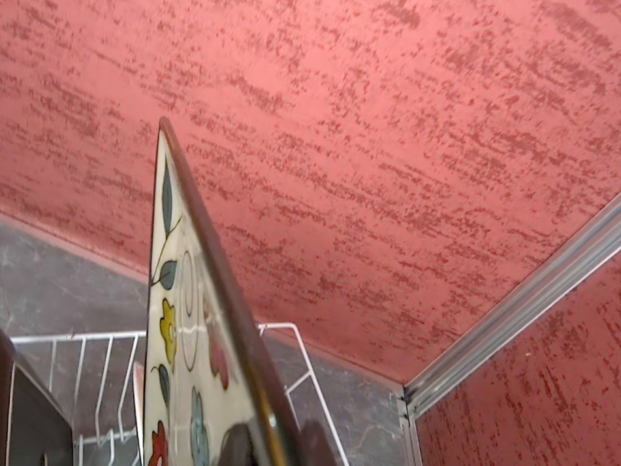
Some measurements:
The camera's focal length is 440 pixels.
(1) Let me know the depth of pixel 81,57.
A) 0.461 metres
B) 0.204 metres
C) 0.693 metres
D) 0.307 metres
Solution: A) 0.461 metres
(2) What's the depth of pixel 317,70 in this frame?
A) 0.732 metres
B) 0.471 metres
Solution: B) 0.471 metres
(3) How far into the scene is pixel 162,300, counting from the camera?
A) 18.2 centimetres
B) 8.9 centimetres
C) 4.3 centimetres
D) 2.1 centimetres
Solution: A) 18.2 centimetres
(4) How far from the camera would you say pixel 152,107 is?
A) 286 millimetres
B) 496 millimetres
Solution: B) 496 millimetres
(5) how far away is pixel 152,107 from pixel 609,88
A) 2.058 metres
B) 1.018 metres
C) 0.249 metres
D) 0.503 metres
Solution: D) 0.503 metres
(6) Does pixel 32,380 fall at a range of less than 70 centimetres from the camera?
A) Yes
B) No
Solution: A) Yes
